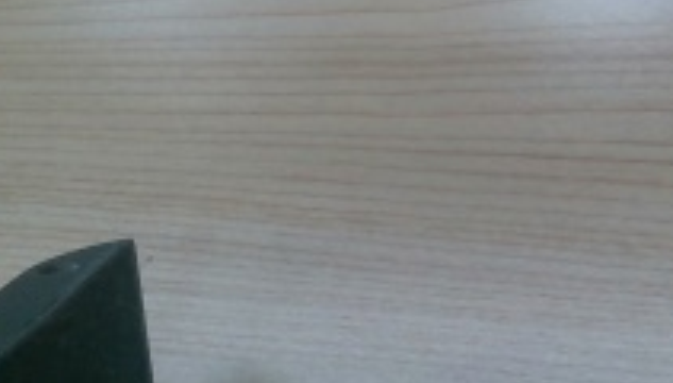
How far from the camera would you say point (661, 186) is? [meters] 0.108 meters
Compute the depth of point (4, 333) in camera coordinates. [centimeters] 6.8 centimeters
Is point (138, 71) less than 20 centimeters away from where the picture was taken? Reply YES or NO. YES
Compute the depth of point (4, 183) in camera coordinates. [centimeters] 13.9 centimeters
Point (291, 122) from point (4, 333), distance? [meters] 0.072 meters
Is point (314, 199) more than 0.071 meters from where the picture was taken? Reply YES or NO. YES
